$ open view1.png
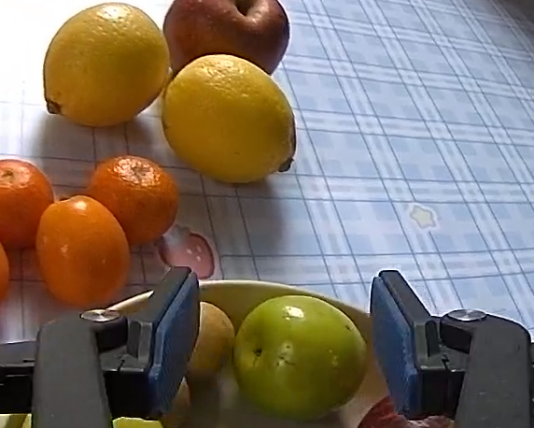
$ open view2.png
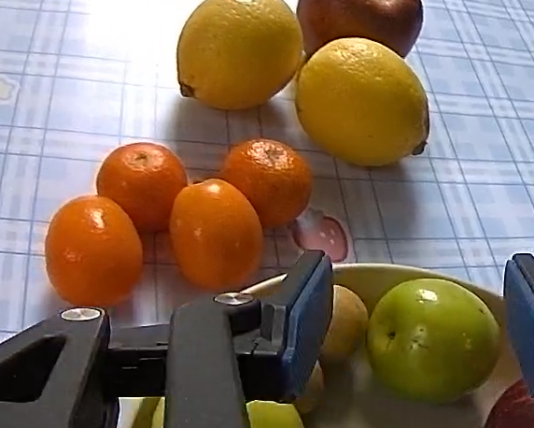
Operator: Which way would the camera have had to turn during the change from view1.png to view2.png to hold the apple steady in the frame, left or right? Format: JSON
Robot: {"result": "right"}
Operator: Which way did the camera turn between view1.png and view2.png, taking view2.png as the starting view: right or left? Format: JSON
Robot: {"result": "right"}
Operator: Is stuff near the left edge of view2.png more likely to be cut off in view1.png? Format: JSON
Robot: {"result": "yes"}
